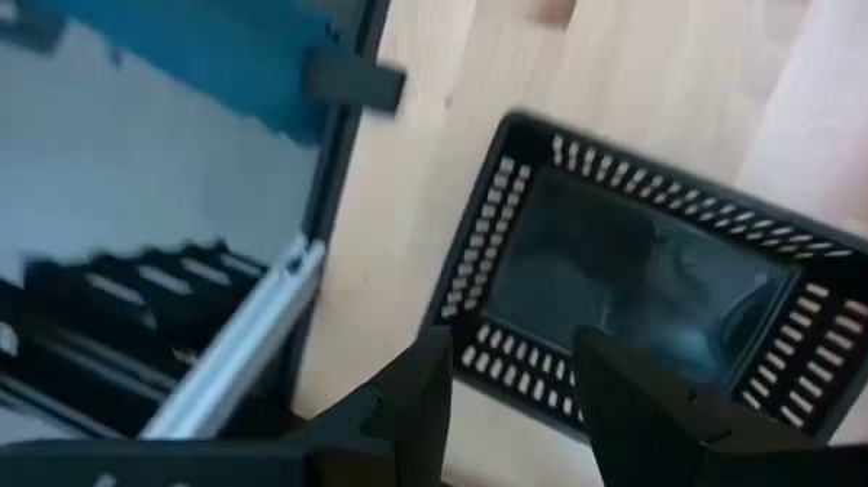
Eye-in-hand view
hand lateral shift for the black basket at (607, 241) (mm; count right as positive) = 55
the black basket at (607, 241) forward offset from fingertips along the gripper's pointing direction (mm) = 121
